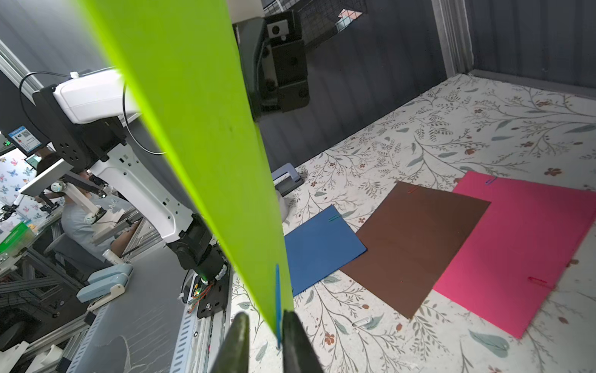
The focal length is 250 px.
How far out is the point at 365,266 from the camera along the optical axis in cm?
42.8

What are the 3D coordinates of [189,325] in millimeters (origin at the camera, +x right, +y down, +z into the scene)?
(-229, 269, 510)

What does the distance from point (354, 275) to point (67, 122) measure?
0.50 meters

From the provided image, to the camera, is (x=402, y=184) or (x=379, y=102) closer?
(x=402, y=184)

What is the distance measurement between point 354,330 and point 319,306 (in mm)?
66

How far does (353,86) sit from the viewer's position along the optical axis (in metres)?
0.75

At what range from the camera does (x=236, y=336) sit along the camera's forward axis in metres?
0.08

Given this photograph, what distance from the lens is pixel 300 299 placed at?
0.44 m

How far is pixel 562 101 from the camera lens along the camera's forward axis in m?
0.49

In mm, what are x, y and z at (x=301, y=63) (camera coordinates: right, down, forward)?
(2, -91, 202)

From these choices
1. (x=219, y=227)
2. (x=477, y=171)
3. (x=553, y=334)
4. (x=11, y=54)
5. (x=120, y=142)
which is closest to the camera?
(x=219, y=227)

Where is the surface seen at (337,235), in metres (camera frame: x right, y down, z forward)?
(0.072, 0.087, 0.505)

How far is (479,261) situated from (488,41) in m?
0.56

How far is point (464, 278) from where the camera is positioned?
0.35 m

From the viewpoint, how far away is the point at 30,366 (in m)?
0.66

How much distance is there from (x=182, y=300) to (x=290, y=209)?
32.6cm

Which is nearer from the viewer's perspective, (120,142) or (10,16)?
(120,142)

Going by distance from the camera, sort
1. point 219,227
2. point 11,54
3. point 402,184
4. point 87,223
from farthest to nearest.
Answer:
point 87,223 > point 11,54 > point 402,184 > point 219,227

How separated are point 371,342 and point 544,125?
43.9cm

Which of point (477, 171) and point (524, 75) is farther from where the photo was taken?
point (524, 75)

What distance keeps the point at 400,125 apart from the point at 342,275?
41.2 cm

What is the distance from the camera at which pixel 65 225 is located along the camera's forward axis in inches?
50.86

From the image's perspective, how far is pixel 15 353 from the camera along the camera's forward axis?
27.38 inches
